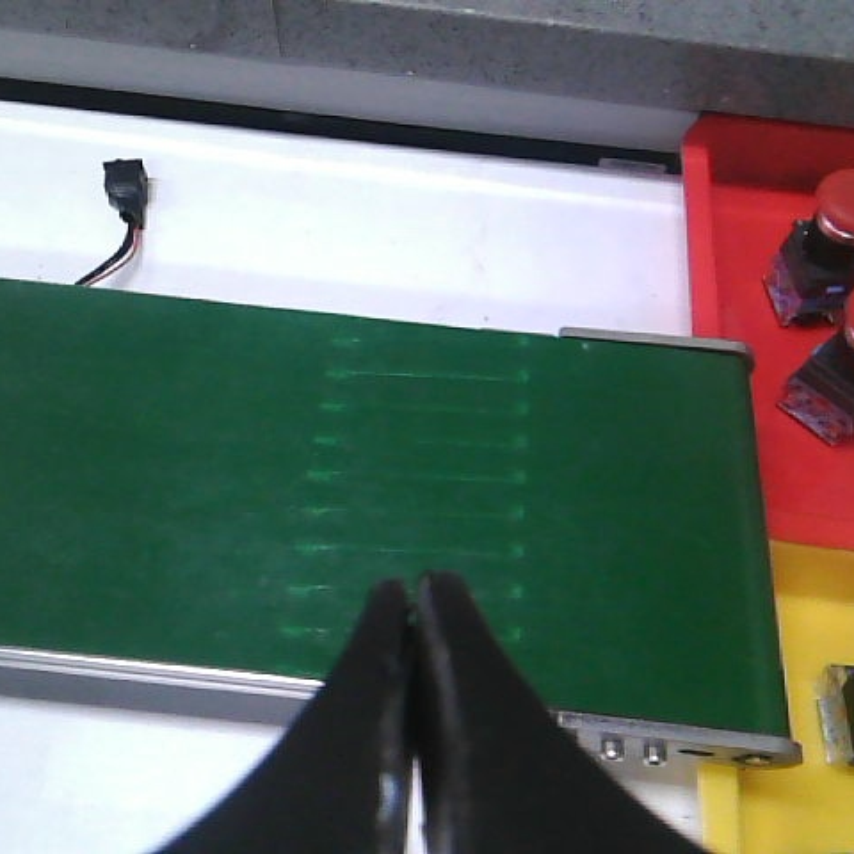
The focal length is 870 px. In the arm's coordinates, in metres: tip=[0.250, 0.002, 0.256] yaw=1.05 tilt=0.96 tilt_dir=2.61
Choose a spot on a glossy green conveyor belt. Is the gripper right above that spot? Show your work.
Glossy green conveyor belt: pixel (104, 472)
Where the gripper would land: (429, 847)
Gap right in the image: about -0.114 m
Gap up in the image: about 0.122 m
Image right, in the arm's axes = (cos(yaw), sin(yaw)) = (cos(1.05), sin(1.05)) = (0.498, 0.867)
Image up, in the arm's axes = (-sin(yaw), cos(yaw)) = (-0.867, 0.498)
Move = gap right * image right + gap up * image up = -0.114 * (0.498, 0.867) + 0.122 * (-0.867, 0.498) = (-0.163, -0.038) m
New position = tip + move = (0.250, 0.002) + (-0.163, -0.038) = (0.087, -0.036) m
Length of the move = sqrt((-0.163)^2 + (-0.038)^2) = 0.167 m
Lined up (within 0.02 m)? 0.167 >= 0.02, so no
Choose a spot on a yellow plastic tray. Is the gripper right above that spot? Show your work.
Yellow plastic tray: pixel (847, 604)
Where the gripper would land: (429, 847)
Gap right in the image: about 0.178 m
Gap up in the image: about 0.098 m
Image right, in the arm's axes = (cos(yaw), sin(yaw)) = (cos(1.05), sin(1.05)) = (0.498, 0.867)
Image up, in the arm's axes = (-sin(yaw), cos(yaw)) = (-0.867, 0.498)
Move = gap right * image right + gap up * image up = 0.178 * (0.498, 0.867) + 0.098 * (-0.867, 0.498) = (0.004, 0.203) m
New position = tip + move = (0.250, 0.002) + (0.004, 0.203) = (0.254, 0.205) m
Length of the move = sqrt(0.004^2 + 0.203^2) = 0.203 m
Lined up (within 0.02 m)? 0.203 >= 0.02, so no
